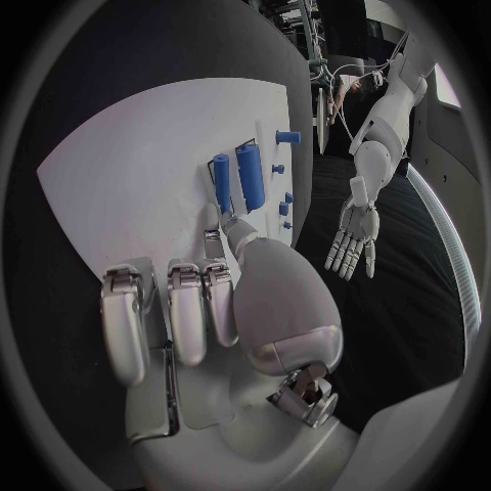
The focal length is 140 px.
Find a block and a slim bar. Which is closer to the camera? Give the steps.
Block: pixel (249, 177), depth ~ 14.2 cm
Slim bar: pixel (221, 183), depth ~ 12.2 cm
Depths: 12.2 < 14.2
Closer: slim bar
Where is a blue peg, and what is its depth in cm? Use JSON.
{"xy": [289, 136], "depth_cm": 19.8}
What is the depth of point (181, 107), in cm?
8.8
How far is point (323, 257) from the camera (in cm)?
84.6
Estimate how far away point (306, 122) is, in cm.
40.9
